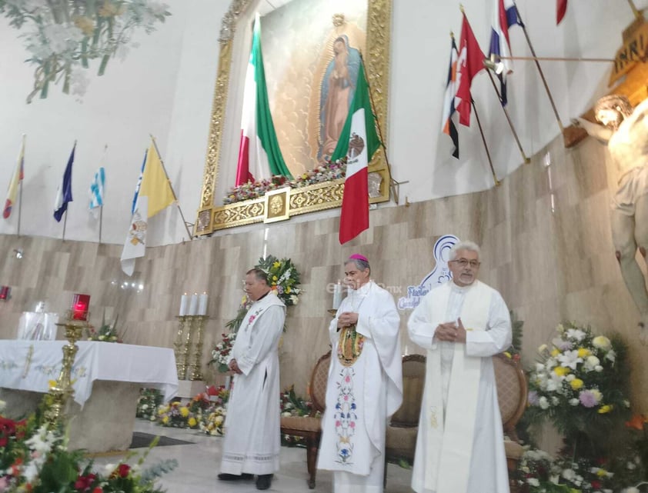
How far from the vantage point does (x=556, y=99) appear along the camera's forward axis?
477cm

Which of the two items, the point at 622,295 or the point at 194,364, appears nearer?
the point at 622,295

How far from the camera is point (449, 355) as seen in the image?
324cm

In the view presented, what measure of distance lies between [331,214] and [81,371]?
4283 millimetres

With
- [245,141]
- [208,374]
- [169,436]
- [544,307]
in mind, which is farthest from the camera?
[245,141]

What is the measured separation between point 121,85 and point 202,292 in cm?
471

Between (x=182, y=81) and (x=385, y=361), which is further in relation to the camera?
(x=182, y=81)

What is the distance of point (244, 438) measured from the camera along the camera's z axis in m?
3.94

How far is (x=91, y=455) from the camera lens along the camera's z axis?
170 inches

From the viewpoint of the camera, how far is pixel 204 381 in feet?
25.9

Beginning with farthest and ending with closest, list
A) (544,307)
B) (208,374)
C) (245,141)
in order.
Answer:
(245,141) → (208,374) → (544,307)

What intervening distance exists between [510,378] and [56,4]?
455cm

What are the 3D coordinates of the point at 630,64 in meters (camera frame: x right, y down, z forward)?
(2.27, -1.35, 3.60)

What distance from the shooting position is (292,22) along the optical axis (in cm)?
1032

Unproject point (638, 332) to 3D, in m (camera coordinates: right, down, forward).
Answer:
(2.19, 0.60, 3.39)

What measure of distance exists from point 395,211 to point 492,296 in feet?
11.8

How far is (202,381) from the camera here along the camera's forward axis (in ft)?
25.9

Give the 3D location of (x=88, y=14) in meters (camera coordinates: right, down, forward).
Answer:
(-1.92, -1.89, 3.96)

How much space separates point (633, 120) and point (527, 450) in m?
2.66

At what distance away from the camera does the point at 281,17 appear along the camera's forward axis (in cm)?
1057

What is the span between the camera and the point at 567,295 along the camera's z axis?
13.9 feet

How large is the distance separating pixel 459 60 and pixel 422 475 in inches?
178

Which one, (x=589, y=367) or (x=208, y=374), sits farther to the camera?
(x=208, y=374)
